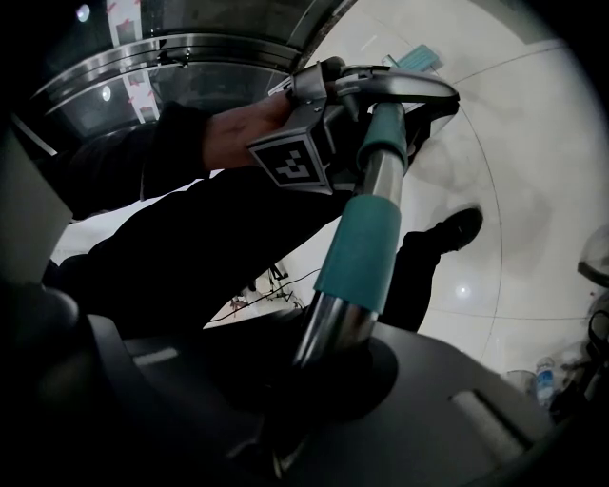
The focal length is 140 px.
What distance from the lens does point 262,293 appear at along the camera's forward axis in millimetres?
1617

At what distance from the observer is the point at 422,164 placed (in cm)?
37.8

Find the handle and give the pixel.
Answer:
(332, 314)
